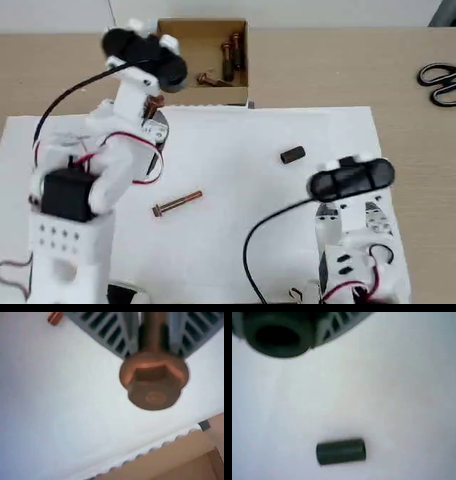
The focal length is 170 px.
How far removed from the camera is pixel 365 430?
10.96 inches

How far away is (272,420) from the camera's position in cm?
25.9

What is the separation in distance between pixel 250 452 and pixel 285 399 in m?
0.09

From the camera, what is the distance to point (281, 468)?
0.23 m

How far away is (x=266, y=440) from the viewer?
24.6 cm

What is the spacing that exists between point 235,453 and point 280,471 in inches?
2.58

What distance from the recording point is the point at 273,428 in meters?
0.26

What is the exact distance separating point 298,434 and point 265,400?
0.07 metres

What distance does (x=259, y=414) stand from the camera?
26.1 centimetres

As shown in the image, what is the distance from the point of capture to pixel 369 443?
0.27m

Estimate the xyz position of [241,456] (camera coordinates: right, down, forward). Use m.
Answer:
(-0.137, 0.081, 0.231)

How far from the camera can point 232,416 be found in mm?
252

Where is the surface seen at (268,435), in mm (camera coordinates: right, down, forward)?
(-109, 56, 250)

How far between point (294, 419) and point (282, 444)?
3.9cm

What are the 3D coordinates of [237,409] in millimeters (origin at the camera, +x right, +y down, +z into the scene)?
(-158, 20, 258)

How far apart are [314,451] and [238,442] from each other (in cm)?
10.5

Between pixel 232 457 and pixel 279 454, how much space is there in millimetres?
60

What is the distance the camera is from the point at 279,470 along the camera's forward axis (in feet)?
0.76
